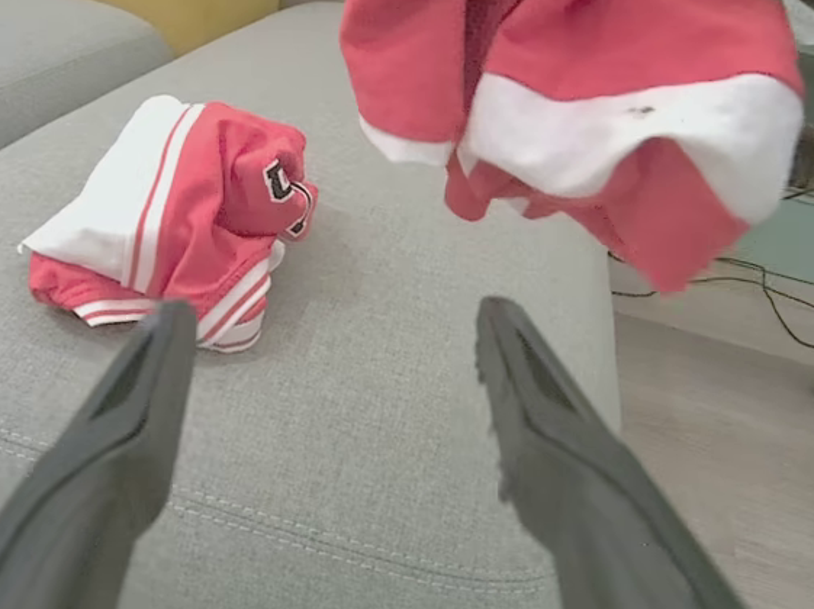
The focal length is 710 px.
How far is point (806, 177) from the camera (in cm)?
134.0
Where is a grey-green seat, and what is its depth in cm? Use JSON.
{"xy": [299, 489], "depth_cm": 35.1}
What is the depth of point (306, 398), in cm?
38.4
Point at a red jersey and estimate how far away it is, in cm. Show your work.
Pixel: (185, 213)
Edges: (126, 322), (224, 104)
Apparent size = √((224 − 126)² + (322 − 104)²) = 239 px
Physical size ≈ 13.3 cm
Depth = focal length × physical size ÷ apparent size = 710 × 13.3 ÷ 239 = 39.5 cm
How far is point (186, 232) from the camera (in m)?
0.378
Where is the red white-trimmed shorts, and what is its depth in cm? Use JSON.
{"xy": [578, 23], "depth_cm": 20.7}
